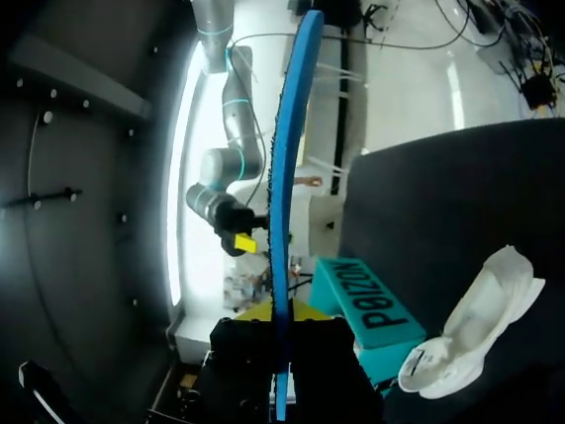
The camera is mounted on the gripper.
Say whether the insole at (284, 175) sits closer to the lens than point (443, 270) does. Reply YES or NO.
YES

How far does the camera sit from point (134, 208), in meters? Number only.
2.673

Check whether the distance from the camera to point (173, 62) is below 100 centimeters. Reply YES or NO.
NO

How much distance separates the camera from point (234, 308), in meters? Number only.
3.387

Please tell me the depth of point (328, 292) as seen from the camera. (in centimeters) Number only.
69.1

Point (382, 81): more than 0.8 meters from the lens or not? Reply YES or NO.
YES

